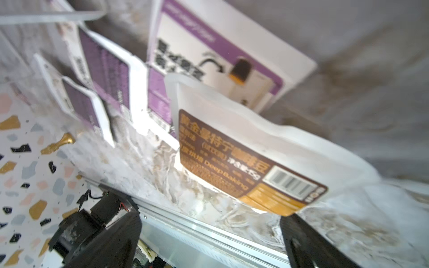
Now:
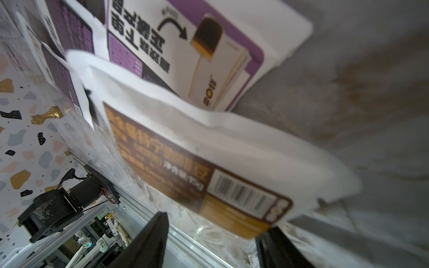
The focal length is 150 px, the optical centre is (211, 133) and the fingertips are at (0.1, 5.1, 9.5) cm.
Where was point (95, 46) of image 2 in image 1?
[130, 78]
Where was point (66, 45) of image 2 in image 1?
[97, 78]
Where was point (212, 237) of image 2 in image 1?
[237, 221]
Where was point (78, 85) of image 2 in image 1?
[99, 109]
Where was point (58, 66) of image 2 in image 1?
[79, 95]
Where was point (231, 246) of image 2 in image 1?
[256, 223]
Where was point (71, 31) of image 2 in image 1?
[107, 67]
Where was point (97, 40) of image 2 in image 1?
[135, 73]
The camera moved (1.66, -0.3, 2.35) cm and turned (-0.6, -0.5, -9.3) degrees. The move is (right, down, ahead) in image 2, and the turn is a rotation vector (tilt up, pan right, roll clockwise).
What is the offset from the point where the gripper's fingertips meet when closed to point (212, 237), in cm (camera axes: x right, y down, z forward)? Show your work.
Same point in image 1: (237, 221)
Lens distortion: small
Corrected for the turn = (237, 221) rotated by (0.6, 0.5, 9.3) degrees = (224, 222)
Parallax in y = 222 − 237 = -15 px
Pixels from centre = 222 − 133 = 89 px
Depth = (focal length × move down − pixels from centre × move ahead) ÷ parallax = (150 × (-0.3) − 89 × 2.35) ÷ (-15) = (-45 − 209.15) ÷ (-15) = -254.15 ÷ (-15) = 16.9 cm
Right of the camera ≈ 0.1 cm
Down from the camera ≈ 11.0 cm
From the fingertips = (right, down, depth) − fingertips = (0.1, 11.0, 16.9) − (0.1, 5.1, 9.5) = (0.0, 5.9, 7.4) cm
Is that point where the fingertips would close? no
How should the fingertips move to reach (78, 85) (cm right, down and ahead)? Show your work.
Same point in image 1: (99, 109)
Lens distortion: small
Corrected for the turn = (99, 109) rotated by (0.6, 0.5, 9.3) degrees = (106, 90)
Parallax in x = 106 − 78 = 28 px
Pixels from centre = 106 − 211 = -105 px
Depth = (focal length × move right − pixels from centre × move ahead) ÷ parallax = (150 × 1.66 − (-105) × 2.35) ÷ 28 = (249 − (-246.75)) ÷ 28 = 495.75 ÷ 28 = 17.7 cm
Right of the camera ≈ -15.6 cm
Down from the camera ≈ -5.2 cm
From the fingertips = (right, down, depth) − fingertips = (-15.6, -5.2, 17.7) − (0.1, 5.1, 9.5) = (-15.7, -10.3, 8.2) cm
Is that point where the fingertips would close? no
